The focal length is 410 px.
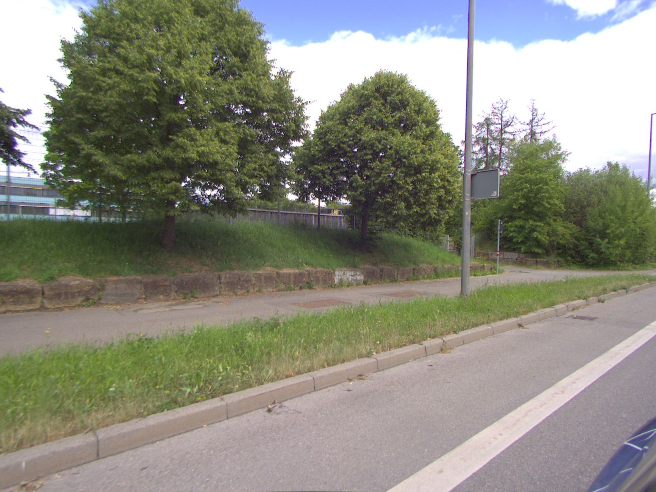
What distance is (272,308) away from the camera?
32.5 feet

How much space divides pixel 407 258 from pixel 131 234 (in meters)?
12.4

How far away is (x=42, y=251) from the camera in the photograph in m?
10.6

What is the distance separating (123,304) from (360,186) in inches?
369

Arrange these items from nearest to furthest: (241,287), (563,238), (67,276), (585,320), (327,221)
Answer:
(585,320) < (67,276) < (241,287) < (327,221) < (563,238)

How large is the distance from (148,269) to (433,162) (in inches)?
416

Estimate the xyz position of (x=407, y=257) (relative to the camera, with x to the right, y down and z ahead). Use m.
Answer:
(3.83, 0.52, 19.93)

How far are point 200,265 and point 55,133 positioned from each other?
5.13m

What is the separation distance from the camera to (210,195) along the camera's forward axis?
1146 cm

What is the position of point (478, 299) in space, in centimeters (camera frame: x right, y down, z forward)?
(301, 103, 830)

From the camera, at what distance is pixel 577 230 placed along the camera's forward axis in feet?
95.1

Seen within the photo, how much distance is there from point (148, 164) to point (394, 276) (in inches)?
434

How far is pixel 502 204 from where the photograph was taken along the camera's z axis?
101 ft

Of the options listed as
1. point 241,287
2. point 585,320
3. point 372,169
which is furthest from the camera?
point 372,169

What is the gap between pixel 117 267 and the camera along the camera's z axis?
10.8 m

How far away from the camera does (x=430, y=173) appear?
50.9 feet

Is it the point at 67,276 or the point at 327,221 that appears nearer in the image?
the point at 67,276

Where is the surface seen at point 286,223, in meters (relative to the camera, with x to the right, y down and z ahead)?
(-1.94, -1.02, 18.76)

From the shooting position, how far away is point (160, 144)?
404 inches

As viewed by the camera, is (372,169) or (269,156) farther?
(372,169)

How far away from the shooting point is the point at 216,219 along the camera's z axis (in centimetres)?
1666

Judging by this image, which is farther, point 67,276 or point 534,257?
point 534,257

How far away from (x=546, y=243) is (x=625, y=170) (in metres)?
8.60
